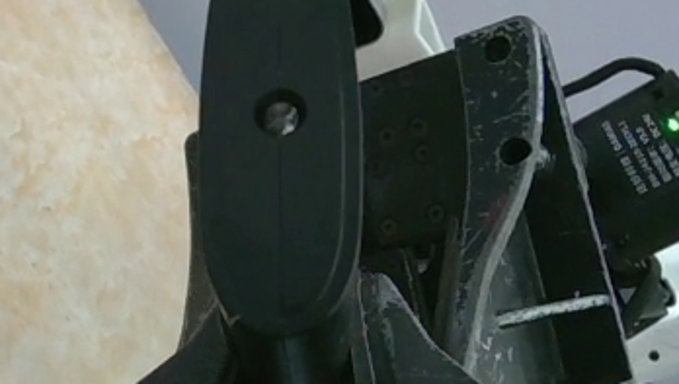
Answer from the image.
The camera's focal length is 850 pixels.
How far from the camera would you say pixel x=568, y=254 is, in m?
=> 0.220 m
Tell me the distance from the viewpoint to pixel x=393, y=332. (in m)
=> 0.118 m
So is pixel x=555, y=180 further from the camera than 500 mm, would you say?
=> no
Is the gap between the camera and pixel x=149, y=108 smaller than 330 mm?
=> no
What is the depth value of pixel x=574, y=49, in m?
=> 0.832 m
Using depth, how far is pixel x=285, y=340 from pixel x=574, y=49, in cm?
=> 80.1 cm
